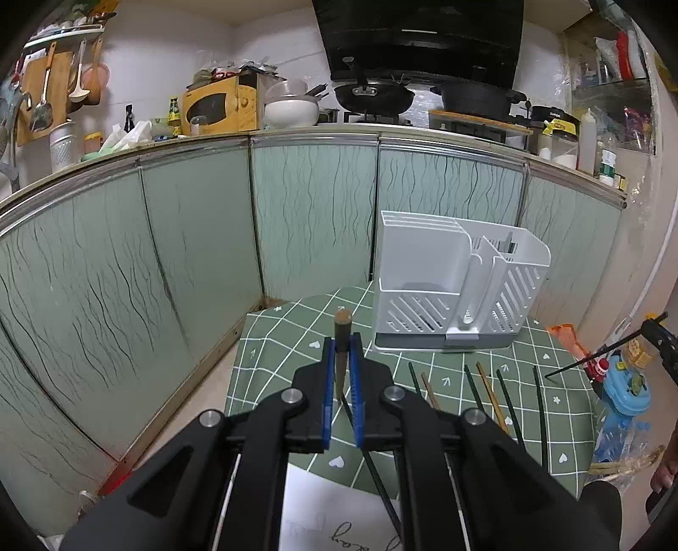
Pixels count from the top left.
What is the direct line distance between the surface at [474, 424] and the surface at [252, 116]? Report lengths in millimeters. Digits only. 1212
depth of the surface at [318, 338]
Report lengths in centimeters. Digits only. 38.7
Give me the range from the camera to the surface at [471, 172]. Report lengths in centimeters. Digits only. 62.7
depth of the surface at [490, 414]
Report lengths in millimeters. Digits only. 263
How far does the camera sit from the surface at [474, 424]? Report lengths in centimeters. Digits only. 5.9
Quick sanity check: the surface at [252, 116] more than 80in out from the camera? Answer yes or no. No.
